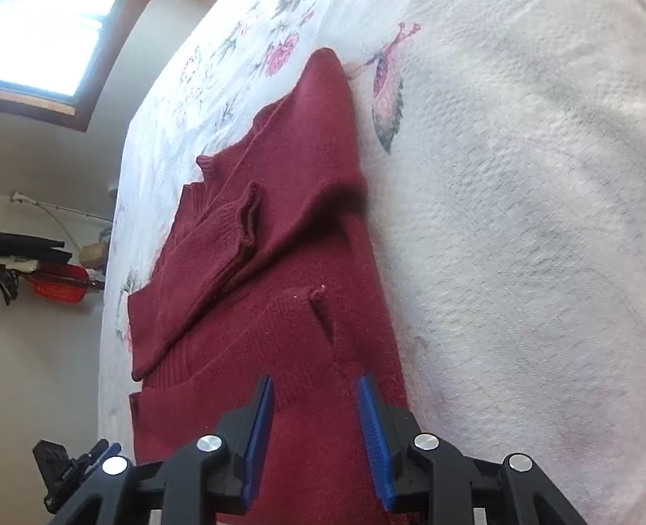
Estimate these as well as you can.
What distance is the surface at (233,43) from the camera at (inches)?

About 23.0 inches.

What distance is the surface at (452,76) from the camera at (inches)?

About 6.5 inches.

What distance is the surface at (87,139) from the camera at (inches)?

About 69.2 inches.

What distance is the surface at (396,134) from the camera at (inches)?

About 7.4 inches.

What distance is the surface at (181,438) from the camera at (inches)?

About 11.2 inches.

